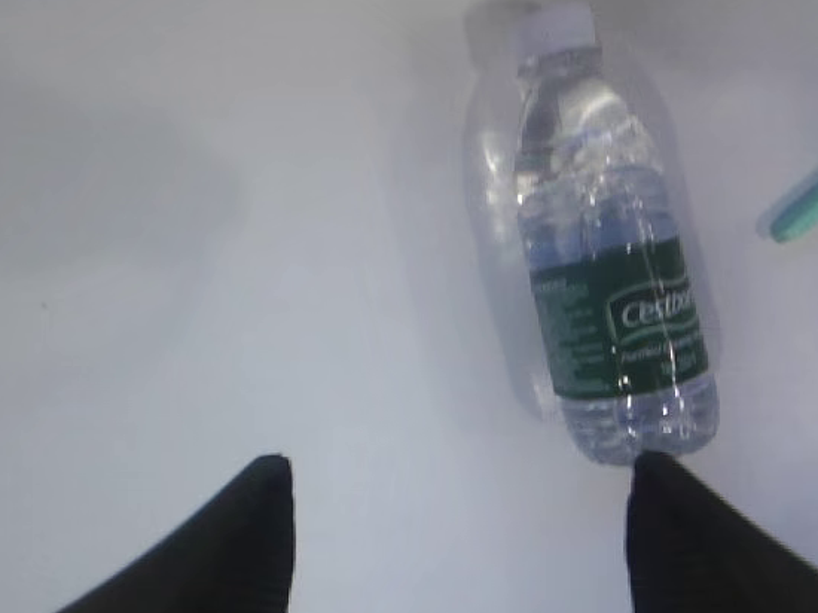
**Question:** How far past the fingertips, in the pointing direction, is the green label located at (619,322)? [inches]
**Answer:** 5.6 inches

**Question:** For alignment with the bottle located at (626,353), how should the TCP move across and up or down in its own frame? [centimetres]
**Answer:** 6.2 centimetres to the right, 3.5 centimetres down

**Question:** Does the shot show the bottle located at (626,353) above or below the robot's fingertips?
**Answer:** above

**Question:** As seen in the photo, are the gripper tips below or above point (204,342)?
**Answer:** below

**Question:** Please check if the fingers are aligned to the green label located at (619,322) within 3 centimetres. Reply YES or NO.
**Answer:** NO

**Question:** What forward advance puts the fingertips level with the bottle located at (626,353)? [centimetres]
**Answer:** 14.0 centimetres

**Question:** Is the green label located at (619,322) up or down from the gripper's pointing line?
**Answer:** down

